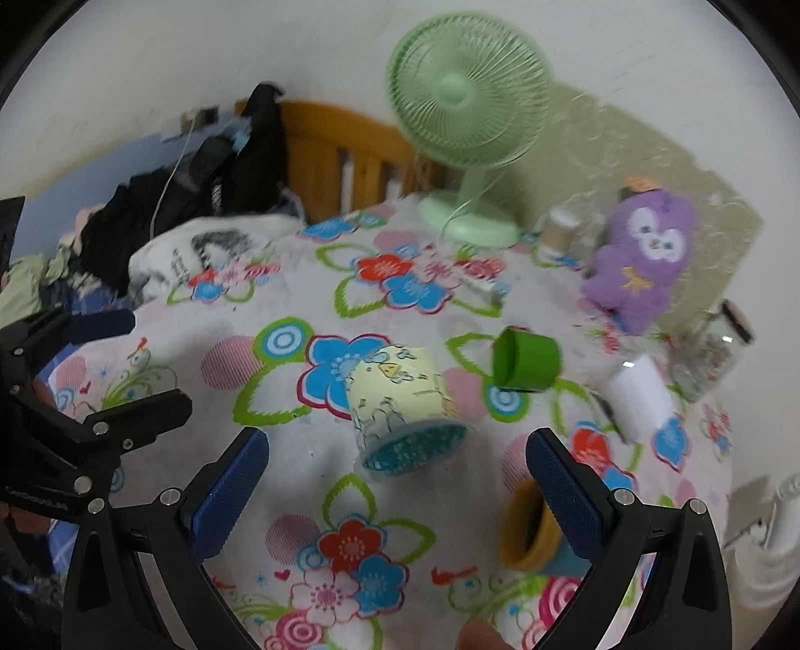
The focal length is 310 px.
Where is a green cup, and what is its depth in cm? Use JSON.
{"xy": [526, 362], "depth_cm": 22.8}
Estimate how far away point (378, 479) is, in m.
0.195
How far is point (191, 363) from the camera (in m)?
0.230
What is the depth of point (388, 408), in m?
0.163
